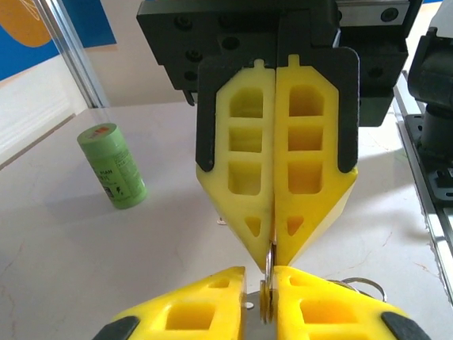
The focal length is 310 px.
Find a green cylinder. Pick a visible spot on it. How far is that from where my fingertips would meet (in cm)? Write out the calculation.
Where the fingertips would meet: pixel (259, 282), depth ≈ 9.4 cm
Green cylinder: pixel (103, 143), depth ≈ 36.8 cm
Ahead = object depth - fingertip depth = 36.8 - 9.4 = 27.4 cm
Right of the fingertips ≈ -18.0 cm
Down from the fingertips ≈ -6.2 cm
Total distance = sqrt(ahead^2 + right^2 + down^2) = sqrt(27.4^2 + (-18.0)^2 + (-6.2)^2) = 33.4 cm
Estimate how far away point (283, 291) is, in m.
0.075
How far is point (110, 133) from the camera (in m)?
0.374
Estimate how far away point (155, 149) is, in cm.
54.6
